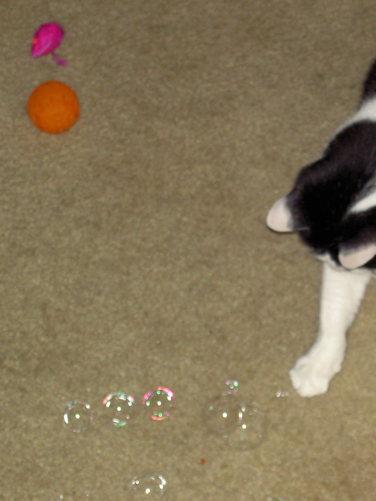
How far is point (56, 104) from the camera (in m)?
1.60
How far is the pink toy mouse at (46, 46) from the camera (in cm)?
163.3
